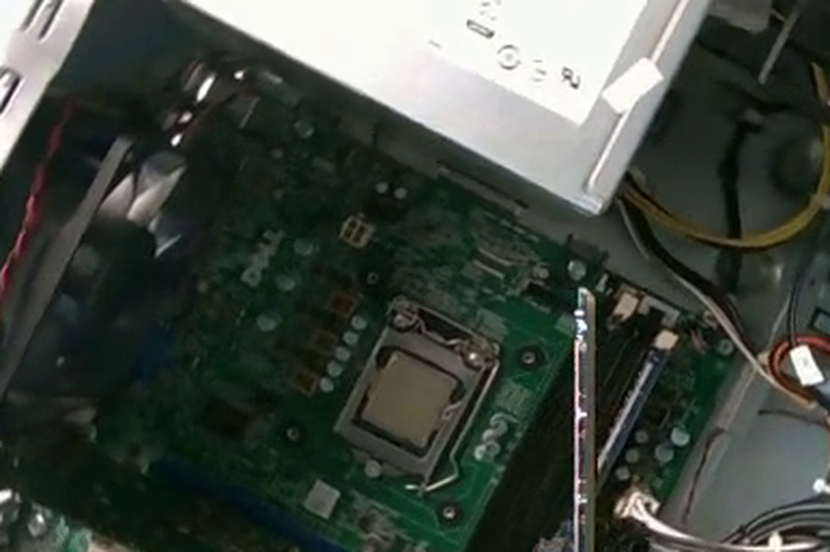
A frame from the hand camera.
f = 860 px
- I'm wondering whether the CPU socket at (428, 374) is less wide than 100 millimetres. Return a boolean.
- True
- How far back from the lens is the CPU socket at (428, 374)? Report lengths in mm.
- 362 millimetres.
